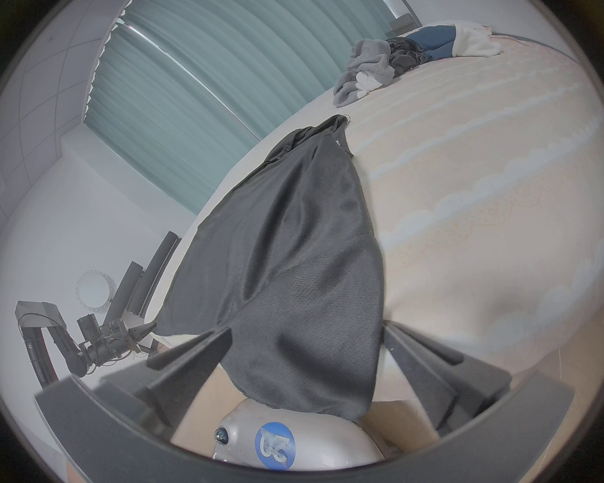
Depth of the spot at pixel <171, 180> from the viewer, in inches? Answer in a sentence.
The distance between the lens and the spot at pixel <171, 180> is 75.1 inches.
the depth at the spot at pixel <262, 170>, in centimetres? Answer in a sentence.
The spot at pixel <262, 170> appears at a camera distance of 39.8 centimetres.
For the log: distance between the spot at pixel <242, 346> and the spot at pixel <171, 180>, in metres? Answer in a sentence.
distance from the spot at pixel <242, 346> to the spot at pixel <171, 180> is roughly 2.688 metres
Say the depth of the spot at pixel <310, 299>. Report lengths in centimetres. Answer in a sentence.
The spot at pixel <310, 299> lies at roughly 10.7 centimetres from the camera.
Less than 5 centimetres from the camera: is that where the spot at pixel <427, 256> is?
no
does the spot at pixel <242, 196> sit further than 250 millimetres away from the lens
yes
